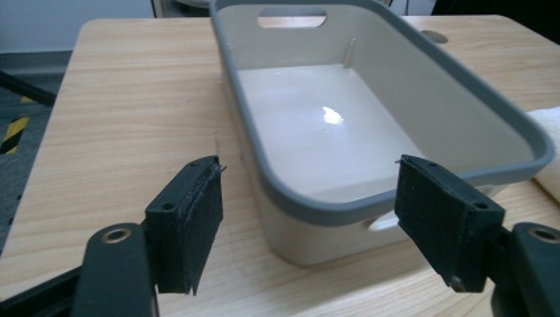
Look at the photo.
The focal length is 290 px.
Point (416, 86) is 5 centimeters above the table.
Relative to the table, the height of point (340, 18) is 7 centimeters.
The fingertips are 11 centimeters off the table.
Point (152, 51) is 0 centimeters above the table.
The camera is 20 centimeters above the table.
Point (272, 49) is 3 centimeters above the table.
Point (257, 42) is 4 centimeters above the table.
